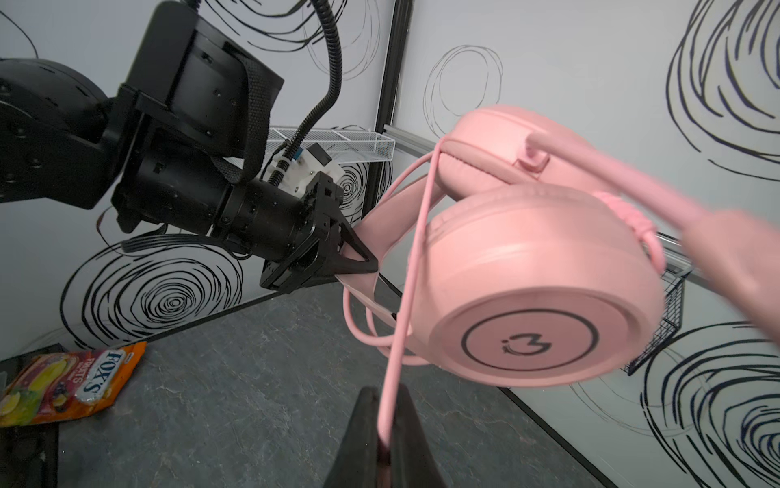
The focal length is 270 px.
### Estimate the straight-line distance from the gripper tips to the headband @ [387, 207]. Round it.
8 inches

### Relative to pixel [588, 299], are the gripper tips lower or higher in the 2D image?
lower

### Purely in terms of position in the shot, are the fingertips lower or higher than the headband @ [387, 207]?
lower

